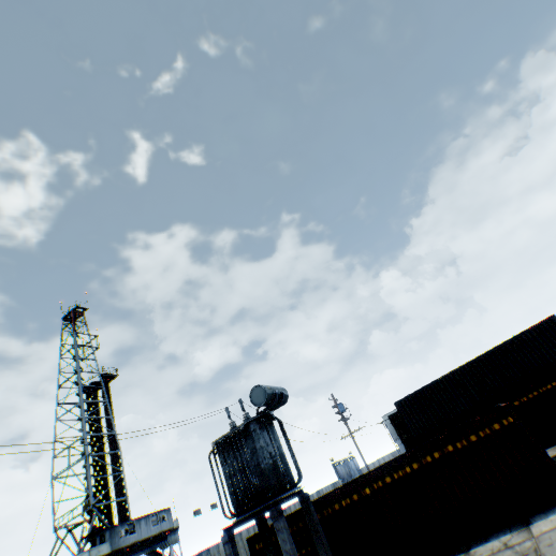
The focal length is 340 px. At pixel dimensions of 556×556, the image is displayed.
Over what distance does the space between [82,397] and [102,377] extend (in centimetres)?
464

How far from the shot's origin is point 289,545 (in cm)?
1080

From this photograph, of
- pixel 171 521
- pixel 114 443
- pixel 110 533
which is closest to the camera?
pixel 110 533

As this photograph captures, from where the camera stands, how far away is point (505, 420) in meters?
11.8

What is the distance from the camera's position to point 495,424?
468 inches

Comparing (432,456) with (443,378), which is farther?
(443,378)

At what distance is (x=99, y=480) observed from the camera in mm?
39585

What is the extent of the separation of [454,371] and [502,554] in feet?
52.1

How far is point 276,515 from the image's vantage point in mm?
11273

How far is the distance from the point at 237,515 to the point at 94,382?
39.1 m

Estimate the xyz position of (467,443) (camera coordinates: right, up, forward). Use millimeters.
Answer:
(6879, -6061, 12118)

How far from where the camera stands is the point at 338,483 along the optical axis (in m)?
59.1

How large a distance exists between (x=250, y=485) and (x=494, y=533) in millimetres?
8187

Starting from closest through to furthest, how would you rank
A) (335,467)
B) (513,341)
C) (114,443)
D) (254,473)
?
(254,473), (513,341), (114,443), (335,467)

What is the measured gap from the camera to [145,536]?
3175 centimetres

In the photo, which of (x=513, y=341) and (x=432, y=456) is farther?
(x=513, y=341)

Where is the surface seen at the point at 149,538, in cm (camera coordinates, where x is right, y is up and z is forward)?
(-1168, -2414, 3217)

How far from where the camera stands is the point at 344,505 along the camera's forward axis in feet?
44.4

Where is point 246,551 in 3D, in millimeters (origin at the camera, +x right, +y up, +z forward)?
(-3094, -27962, 35091)

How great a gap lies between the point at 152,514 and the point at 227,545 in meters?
27.7

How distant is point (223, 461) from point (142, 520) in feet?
86.9

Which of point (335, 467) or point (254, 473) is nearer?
point (254, 473)

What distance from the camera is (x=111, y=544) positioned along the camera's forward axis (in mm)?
29144
